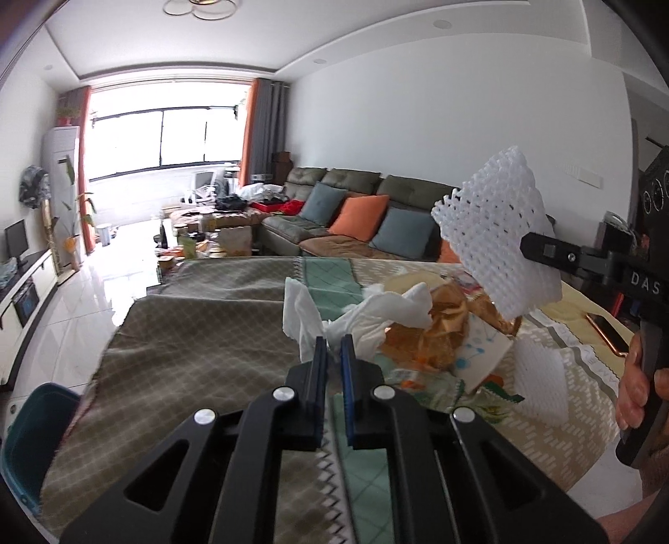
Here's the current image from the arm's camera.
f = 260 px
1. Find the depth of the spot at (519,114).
around 1.16 metres
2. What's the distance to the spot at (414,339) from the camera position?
around 0.24 metres
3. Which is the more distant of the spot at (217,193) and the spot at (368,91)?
the spot at (217,193)
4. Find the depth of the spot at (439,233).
around 1.59 metres
